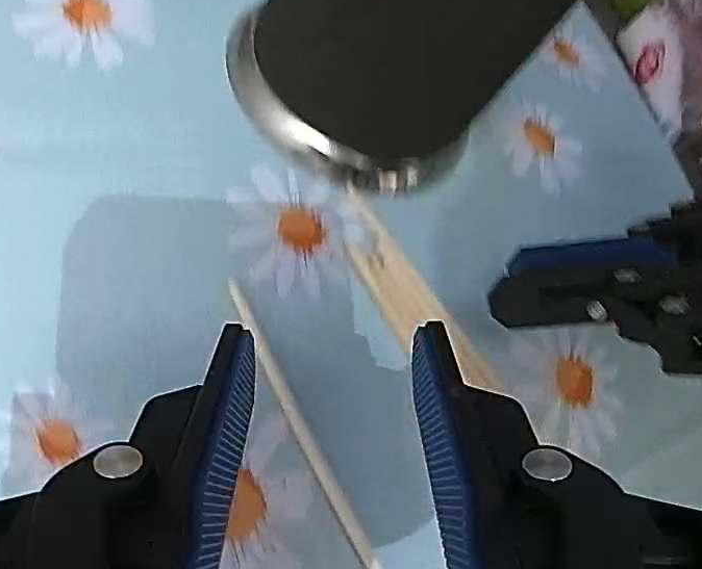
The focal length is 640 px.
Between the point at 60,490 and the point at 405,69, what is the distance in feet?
0.594

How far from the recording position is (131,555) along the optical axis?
0.235 ft

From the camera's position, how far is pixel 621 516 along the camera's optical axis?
2.86 inches

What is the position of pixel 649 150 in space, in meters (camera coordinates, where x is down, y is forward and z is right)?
(-0.080, 0.370, 0.190)

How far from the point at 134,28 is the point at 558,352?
9.06 inches

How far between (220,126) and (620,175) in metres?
0.230

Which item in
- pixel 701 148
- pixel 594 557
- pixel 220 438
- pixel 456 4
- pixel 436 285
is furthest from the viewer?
pixel 701 148

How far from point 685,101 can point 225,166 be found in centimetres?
30.8

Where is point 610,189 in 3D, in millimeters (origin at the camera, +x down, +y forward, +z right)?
(-49, 334, 145)

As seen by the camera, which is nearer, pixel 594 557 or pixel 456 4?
pixel 594 557

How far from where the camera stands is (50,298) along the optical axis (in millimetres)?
191

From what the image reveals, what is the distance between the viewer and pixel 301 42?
0.225m

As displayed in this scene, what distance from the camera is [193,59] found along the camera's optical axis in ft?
0.834

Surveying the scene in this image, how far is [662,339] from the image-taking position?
0.152 metres

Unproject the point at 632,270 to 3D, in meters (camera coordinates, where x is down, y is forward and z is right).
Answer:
(-0.002, 0.181, 0.085)

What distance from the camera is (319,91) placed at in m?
0.235

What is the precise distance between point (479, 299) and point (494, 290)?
0.168 ft

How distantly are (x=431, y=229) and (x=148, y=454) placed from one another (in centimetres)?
19.7

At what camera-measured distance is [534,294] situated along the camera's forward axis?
20.1 cm

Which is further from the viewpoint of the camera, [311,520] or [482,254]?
[482,254]

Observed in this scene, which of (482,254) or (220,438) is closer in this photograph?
(220,438)

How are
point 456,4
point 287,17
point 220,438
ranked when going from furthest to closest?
point 287,17 > point 456,4 > point 220,438

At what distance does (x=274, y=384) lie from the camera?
0.212m
